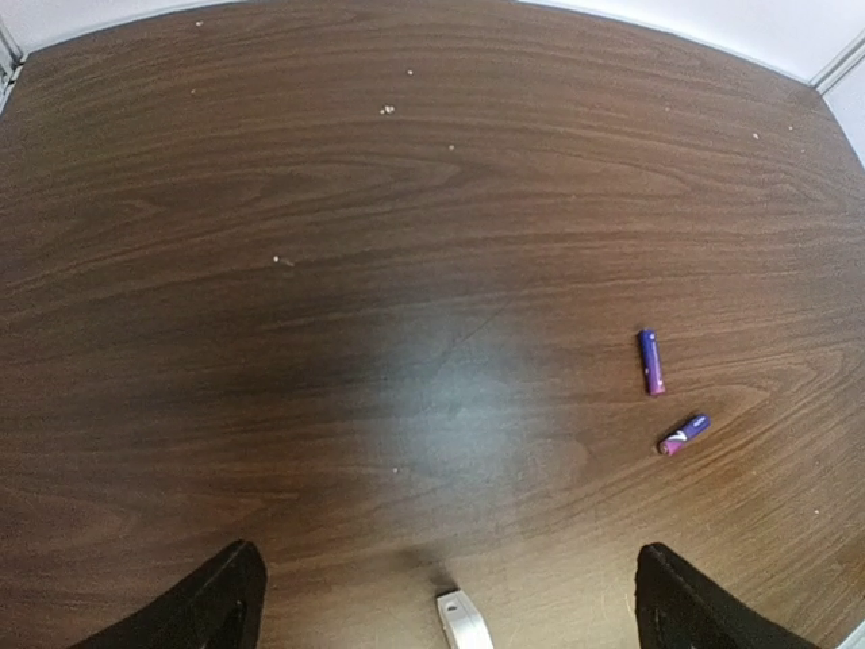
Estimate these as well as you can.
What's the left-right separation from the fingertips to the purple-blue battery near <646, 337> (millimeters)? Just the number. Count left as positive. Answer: -130
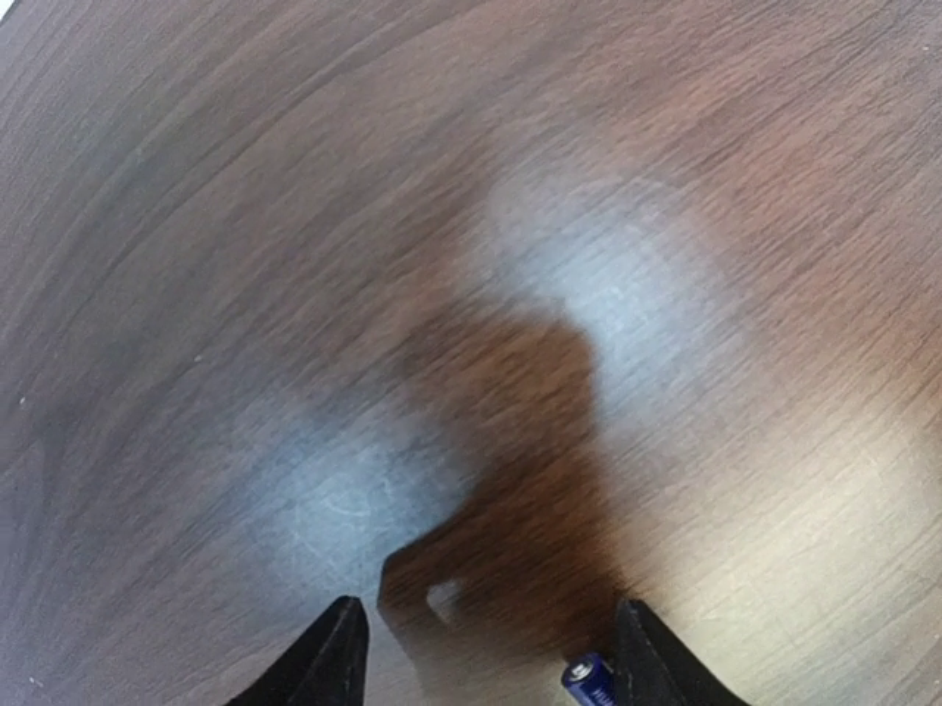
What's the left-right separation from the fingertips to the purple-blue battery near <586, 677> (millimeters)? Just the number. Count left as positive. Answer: -22
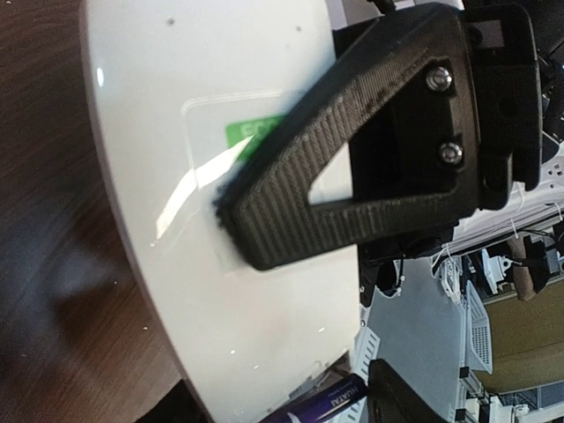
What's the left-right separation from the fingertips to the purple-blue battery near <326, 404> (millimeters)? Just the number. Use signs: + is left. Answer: -11
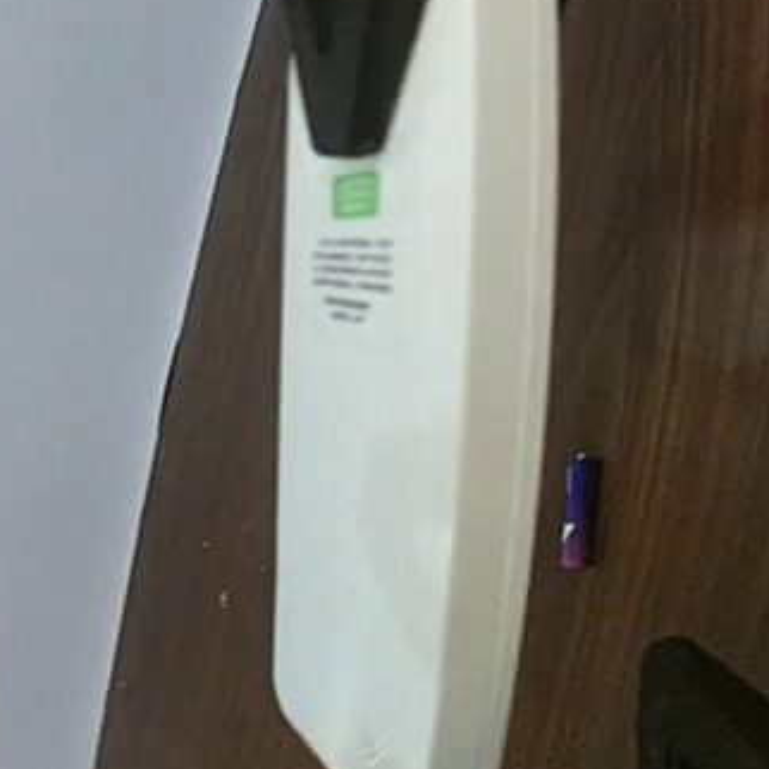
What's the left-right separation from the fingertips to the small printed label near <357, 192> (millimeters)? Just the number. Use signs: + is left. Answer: -7
